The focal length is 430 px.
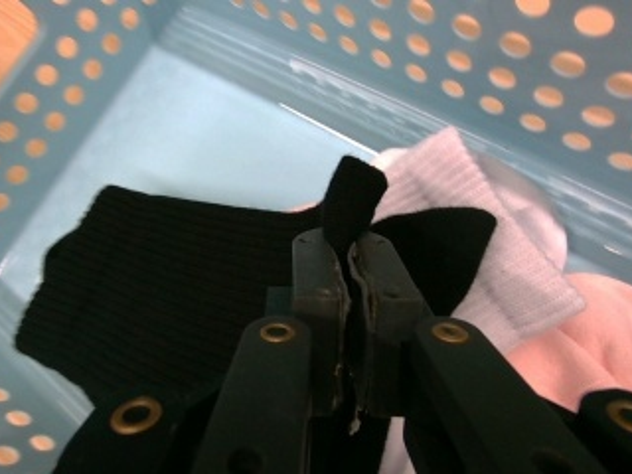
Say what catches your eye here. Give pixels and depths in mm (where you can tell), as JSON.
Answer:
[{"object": "black knit sock", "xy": [168, 275]}, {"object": "white ribbed sock", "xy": [500, 245], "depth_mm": 134}]

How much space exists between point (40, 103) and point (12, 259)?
0.077 m

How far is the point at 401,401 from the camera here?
79 millimetres

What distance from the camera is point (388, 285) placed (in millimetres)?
81

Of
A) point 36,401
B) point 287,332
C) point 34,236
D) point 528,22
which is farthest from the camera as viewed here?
point 34,236

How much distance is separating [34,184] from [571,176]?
229 millimetres

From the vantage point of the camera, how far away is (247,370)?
62 millimetres

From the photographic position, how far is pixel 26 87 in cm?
17.4

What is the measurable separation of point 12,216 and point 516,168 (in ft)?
0.726

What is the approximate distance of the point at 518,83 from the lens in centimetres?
13.7

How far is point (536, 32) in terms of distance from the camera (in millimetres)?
117

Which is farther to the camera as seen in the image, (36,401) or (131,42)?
(131,42)

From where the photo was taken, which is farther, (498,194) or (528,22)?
(498,194)

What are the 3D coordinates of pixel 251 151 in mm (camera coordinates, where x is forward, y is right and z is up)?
(193, -29, 39)

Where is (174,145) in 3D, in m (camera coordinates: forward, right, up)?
(0.201, -0.067, 0.044)

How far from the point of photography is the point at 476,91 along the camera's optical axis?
0.151 meters

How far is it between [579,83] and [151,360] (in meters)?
0.158

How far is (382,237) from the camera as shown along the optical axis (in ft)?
0.348
